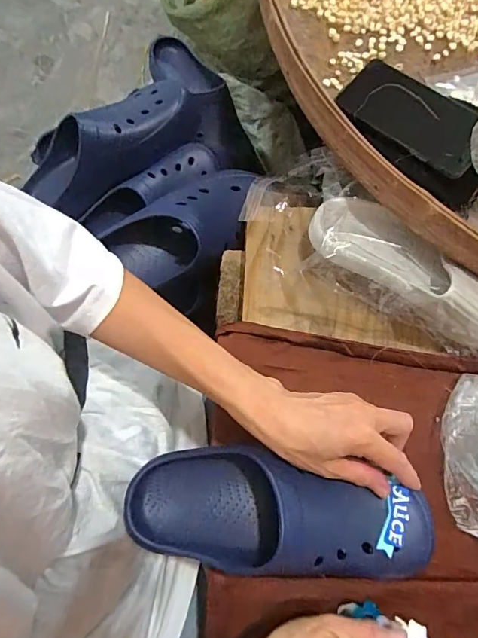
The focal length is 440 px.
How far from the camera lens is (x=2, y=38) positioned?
1.73 meters

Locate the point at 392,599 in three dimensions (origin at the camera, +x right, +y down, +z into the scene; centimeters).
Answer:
(14.0, 24.8, 38.9)

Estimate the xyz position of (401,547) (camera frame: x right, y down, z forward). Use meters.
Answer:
(0.135, 0.185, 0.352)

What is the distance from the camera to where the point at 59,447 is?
1.120 feet

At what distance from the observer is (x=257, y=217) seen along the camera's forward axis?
484mm

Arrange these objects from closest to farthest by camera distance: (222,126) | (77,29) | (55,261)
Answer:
(55,261) < (222,126) < (77,29)

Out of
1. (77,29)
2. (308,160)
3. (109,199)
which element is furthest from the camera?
(77,29)

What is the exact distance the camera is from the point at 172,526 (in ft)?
1.33

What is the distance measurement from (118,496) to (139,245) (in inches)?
11.98

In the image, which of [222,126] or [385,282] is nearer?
[385,282]

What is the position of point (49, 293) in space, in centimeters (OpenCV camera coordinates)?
(-13.5, -2.1, 34.3)

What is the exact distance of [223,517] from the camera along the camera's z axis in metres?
0.41

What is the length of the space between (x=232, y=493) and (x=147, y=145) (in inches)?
19.30

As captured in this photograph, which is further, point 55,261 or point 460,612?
point 460,612

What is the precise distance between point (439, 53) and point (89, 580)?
0.71m

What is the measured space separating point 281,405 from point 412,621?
0.23 m

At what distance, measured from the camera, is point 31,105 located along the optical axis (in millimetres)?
1594

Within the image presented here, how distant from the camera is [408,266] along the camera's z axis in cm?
40.2

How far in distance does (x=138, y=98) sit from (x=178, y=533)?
0.58 m

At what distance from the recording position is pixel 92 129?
2.048 ft

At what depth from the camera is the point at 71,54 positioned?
1616mm

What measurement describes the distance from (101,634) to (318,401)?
34.5cm

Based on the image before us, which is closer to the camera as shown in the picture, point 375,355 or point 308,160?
point 375,355
